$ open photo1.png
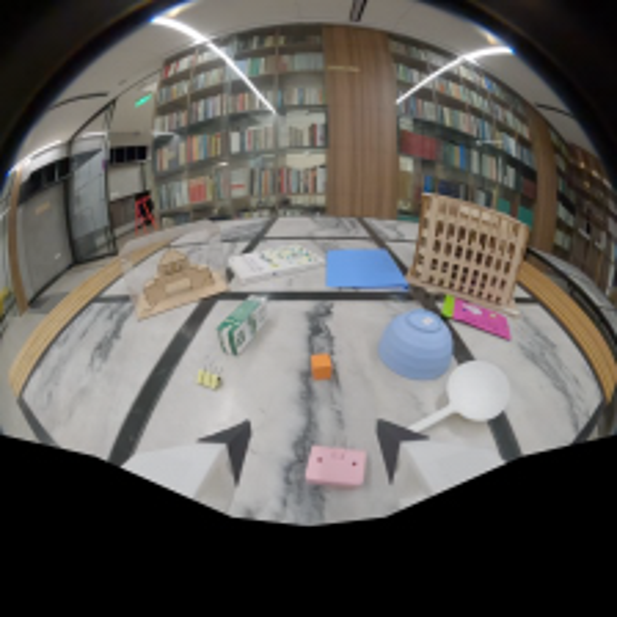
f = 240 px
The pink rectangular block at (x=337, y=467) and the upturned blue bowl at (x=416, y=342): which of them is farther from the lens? The upturned blue bowl is further.
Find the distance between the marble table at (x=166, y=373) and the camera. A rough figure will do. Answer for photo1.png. The marble table at (x=166, y=373) sits about 0.37 m away.
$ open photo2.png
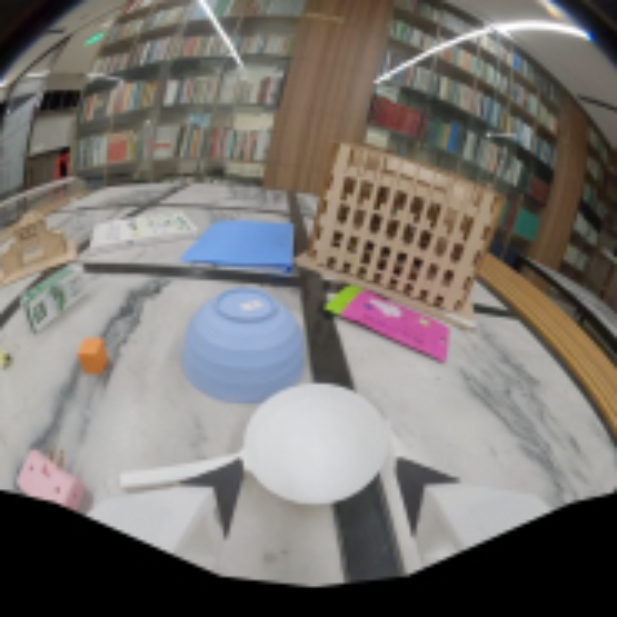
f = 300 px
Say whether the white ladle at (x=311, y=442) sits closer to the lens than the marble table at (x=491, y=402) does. Yes
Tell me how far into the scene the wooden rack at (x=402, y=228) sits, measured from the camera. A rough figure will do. Roughly 0.51 m from the viewpoint.
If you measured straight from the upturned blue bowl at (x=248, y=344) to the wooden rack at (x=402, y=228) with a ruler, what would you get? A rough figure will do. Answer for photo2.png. Roughly 0.38 m in a straight line.
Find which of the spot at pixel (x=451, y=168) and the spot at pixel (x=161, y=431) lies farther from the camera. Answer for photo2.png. The spot at pixel (x=451, y=168) lies farther out.
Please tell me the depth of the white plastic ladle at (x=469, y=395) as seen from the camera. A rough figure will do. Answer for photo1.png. 0.29 m from the camera.
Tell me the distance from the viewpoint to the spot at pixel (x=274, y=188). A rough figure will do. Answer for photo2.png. Around 2.12 m.
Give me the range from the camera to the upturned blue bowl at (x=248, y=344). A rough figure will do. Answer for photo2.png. Somewhere near 0.27 m.
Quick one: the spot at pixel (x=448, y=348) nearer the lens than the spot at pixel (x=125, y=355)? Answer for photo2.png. No
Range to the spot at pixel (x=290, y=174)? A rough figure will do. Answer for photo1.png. That's 2.03 m.
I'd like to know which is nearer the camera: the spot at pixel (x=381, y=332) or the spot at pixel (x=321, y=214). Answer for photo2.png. Should be the spot at pixel (x=381, y=332).
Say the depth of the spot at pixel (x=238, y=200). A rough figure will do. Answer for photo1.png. About 2.20 m from the camera.
